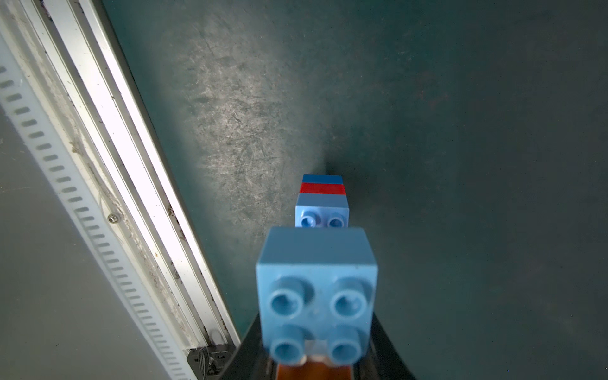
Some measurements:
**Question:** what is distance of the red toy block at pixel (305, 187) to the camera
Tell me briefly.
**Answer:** The depth is 151 millimeters.

